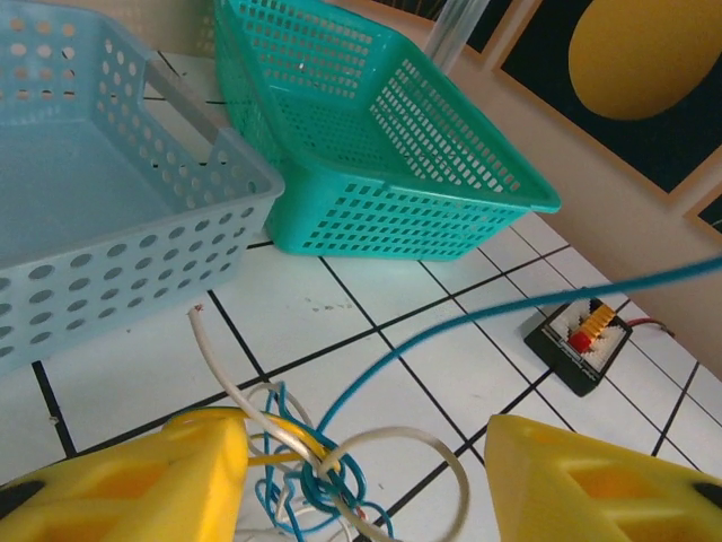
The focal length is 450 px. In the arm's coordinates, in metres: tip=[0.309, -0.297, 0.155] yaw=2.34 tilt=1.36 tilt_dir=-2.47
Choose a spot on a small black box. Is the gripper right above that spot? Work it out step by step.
Small black box: at (578, 337)
Going straight down, the gripper lands at: (328, 477)
Offset right in the image ≈ 0.265 m
Offset up in the image ≈ 0.221 m
Image right, in the arm's axes = (cos(yaw), sin(yaw)) = (cos(2.34), sin(2.34)) = (-0.696, 0.718)
Image up, in the arm's axes = (-sin(yaw), cos(yaw)) = (-0.718, -0.696)
Move = offset right × image right + offset up × image up = 0.265 × (-0.696, 0.718) + 0.221 × (-0.718, -0.696) = (-0.343, 0.036) m
Goal = tip + move = (0.309, -0.297) + (-0.343, 0.036) = (-0.034, -0.261) m
Length of the move = √((-0.343)² + 0.036²) = 0.345 m
Lined up (within 0.02 m)? 0.345 ≥ 0.02, so no
